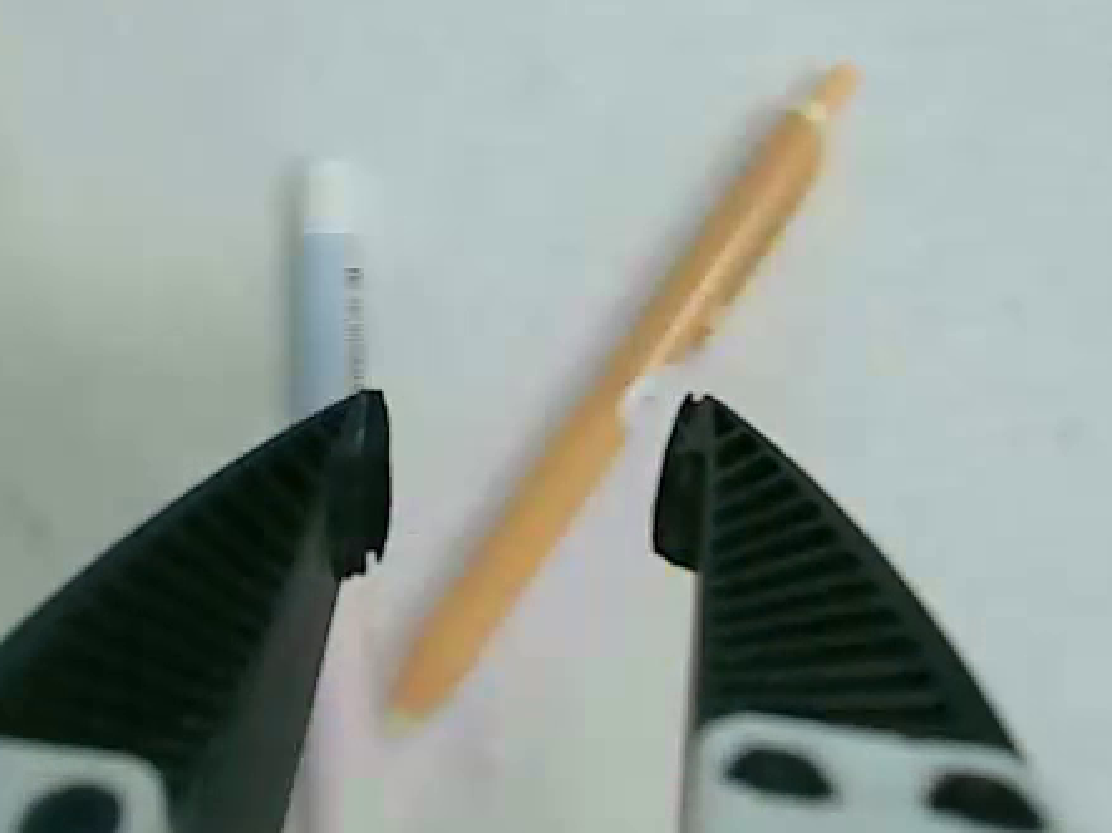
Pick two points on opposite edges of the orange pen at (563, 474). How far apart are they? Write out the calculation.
Physical span ~ 14.6 cm
Opposite edges: (391, 717), (852, 68)
Apparent span = sqrt((852 - 391)**2 + (717 - 68)**2) = 796 px
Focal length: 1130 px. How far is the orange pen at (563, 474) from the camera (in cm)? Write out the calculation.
Distance = focal length * physical span / apparent span = 1130 * 14.6 / 796 = 20.7 cm
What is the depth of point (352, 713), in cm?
20.5
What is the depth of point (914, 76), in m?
0.213
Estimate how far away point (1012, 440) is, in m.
0.208
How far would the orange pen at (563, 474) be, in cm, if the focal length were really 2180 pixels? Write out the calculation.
Distance = focal length * physical span / apparent span = 2180 * 14.6 / 796 = 40.0 cm
